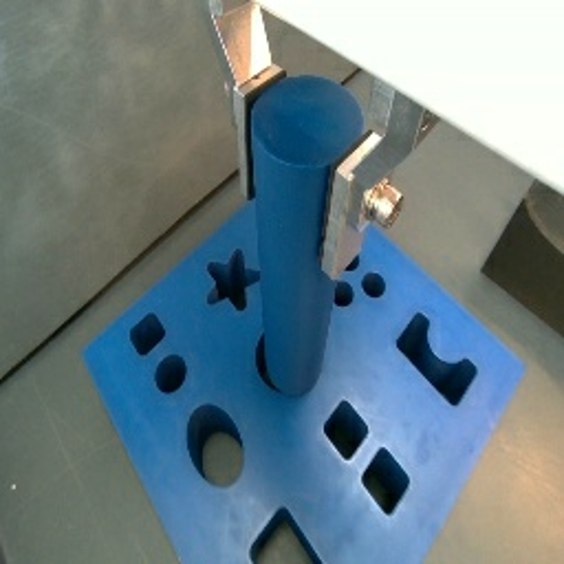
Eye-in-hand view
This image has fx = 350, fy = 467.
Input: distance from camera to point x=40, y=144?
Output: Roughly 29.4 cm.
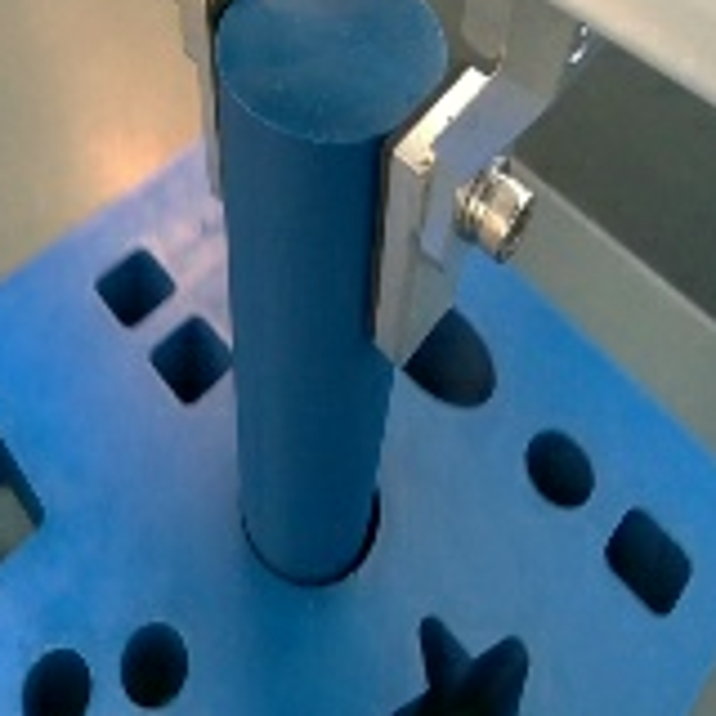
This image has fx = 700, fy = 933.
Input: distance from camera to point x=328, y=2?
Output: Roughly 12.4 cm.
